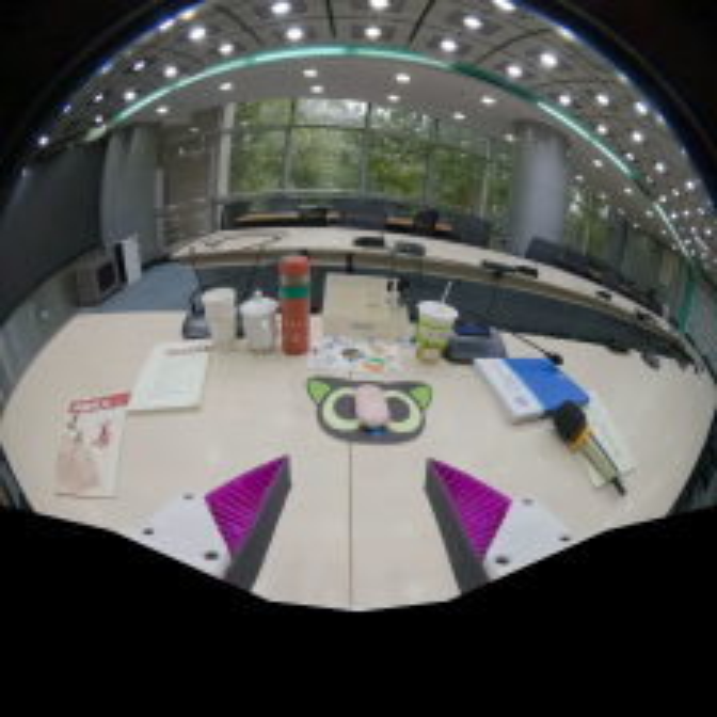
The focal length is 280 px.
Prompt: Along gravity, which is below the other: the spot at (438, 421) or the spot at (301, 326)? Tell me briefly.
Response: It's the spot at (438, 421).

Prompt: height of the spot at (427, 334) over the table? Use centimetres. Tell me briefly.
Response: Its height is 8.3 centimetres.

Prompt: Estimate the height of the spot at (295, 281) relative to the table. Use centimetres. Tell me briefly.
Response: It's 17.7 centimetres up.

